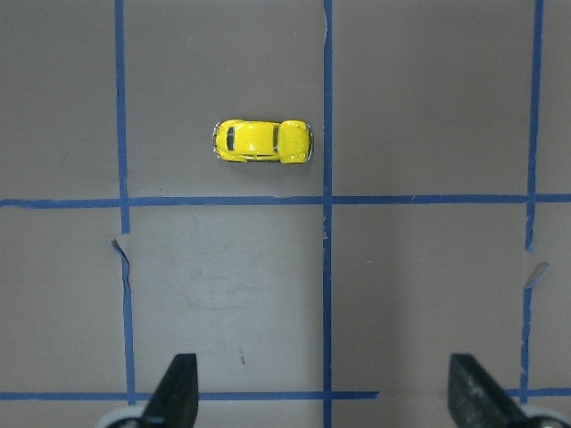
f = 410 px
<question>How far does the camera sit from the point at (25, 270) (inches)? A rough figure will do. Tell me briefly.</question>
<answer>The point at (25, 270) appears at a camera distance of 19 in.</answer>
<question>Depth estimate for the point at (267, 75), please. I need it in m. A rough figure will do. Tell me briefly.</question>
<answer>From the viewpoint of this photo, the point at (267, 75) is 0.48 m away.</answer>
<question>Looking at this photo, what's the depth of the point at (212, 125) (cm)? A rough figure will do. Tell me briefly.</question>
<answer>The point at (212, 125) sits 48 cm from the camera.</answer>
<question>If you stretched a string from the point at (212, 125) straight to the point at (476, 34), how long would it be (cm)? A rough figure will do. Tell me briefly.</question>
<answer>The point at (212, 125) and the point at (476, 34) are 32 cm apart.</answer>
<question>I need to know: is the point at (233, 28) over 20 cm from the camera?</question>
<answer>yes</answer>
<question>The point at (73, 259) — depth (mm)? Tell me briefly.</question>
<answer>Relative to the camera, the point at (73, 259) sits at a depth of 494 mm.</answer>
